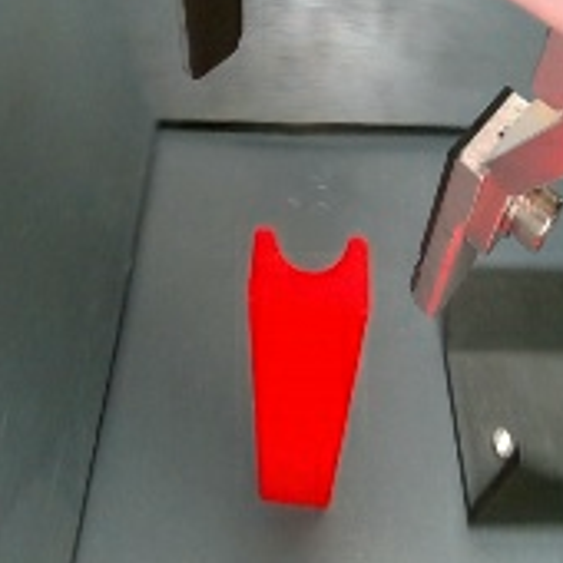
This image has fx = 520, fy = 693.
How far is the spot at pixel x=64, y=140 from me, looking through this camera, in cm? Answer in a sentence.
The spot at pixel x=64, y=140 lies at roughly 32.7 centimeters from the camera.

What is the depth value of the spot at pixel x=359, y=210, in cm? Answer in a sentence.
The camera sees the spot at pixel x=359, y=210 at a depth of 37.6 centimeters.

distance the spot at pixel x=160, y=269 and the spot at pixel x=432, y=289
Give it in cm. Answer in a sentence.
The distance of the spot at pixel x=160, y=269 from the spot at pixel x=432, y=289 is about 24.7 centimeters.

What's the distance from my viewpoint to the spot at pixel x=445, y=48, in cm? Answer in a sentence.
The spot at pixel x=445, y=48 is at a depth of 39.2 centimeters.

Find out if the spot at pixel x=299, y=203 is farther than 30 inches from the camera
no

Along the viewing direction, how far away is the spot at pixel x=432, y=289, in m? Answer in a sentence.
In this image, the depth of the spot at pixel x=432, y=289 is roughly 0.135 meters.

